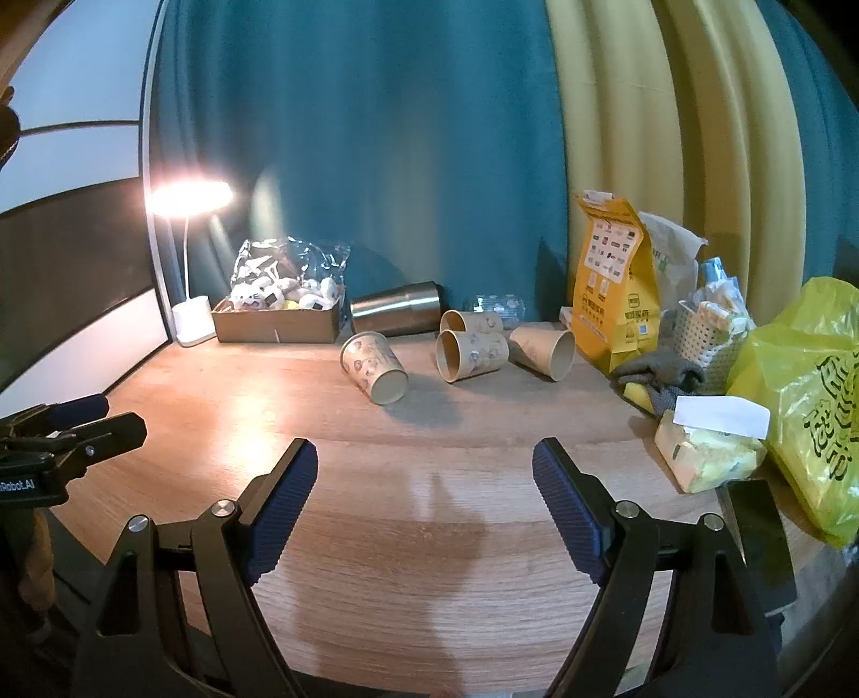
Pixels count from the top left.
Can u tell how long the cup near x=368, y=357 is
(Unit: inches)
4.0 inches
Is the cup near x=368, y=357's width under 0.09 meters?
yes
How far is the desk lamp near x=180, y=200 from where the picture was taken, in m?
0.424 meters
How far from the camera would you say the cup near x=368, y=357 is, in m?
0.404 meters
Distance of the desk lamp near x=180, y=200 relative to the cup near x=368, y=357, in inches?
18.0 inches
